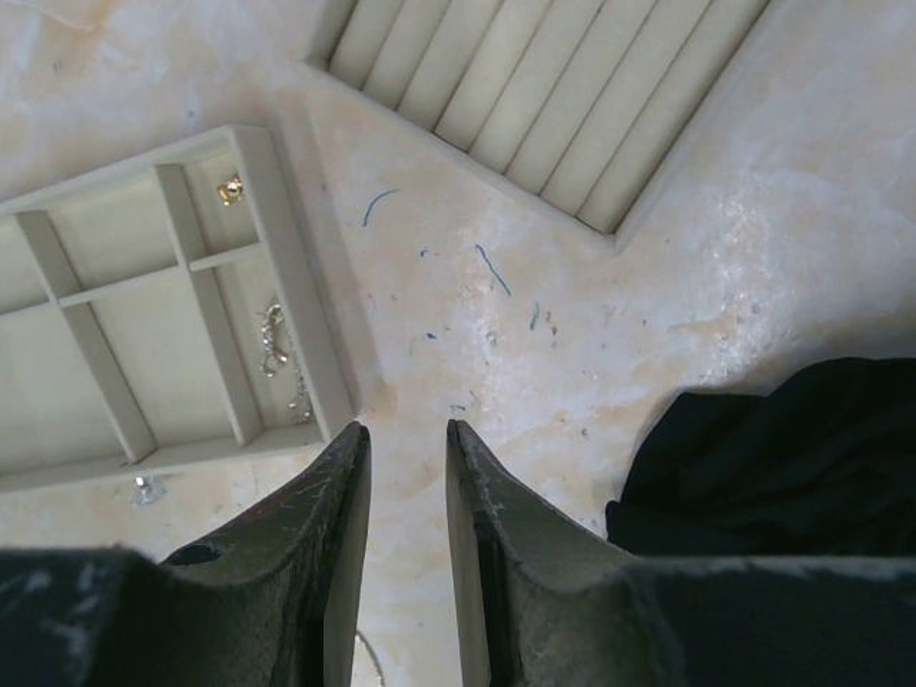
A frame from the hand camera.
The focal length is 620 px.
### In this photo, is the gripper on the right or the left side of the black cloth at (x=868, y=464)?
left

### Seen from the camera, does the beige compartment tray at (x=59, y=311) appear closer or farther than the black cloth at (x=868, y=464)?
farther

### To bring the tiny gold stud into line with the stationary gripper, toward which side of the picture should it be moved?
right

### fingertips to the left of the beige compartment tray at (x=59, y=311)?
no

